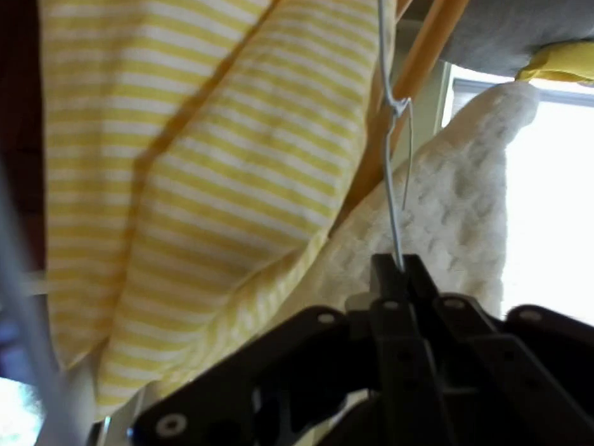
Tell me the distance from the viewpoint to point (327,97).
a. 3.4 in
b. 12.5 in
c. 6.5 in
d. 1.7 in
c. 6.5 in
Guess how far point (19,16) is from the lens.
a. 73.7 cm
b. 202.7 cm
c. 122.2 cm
c. 122.2 cm
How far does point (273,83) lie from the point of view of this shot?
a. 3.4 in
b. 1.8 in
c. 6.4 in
c. 6.4 in
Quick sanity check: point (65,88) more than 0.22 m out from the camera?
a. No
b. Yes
a. No
